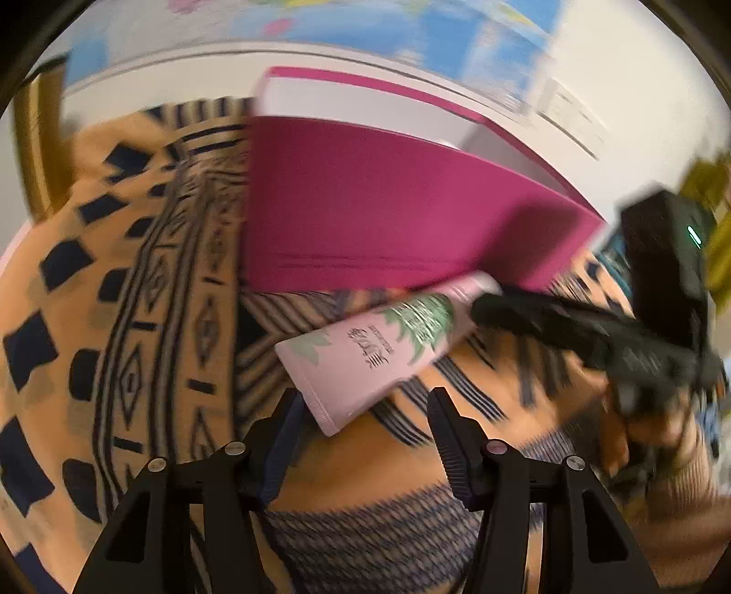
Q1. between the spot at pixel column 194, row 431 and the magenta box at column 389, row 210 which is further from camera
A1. the magenta box at column 389, row 210

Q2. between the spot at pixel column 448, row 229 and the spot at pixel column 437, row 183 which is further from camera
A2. the spot at pixel column 448, row 229

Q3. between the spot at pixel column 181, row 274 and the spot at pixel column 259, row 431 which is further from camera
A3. the spot at pixel column 181, row 274

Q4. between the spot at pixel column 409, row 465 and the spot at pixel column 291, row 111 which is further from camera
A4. the spot at pixel column 291, row 111

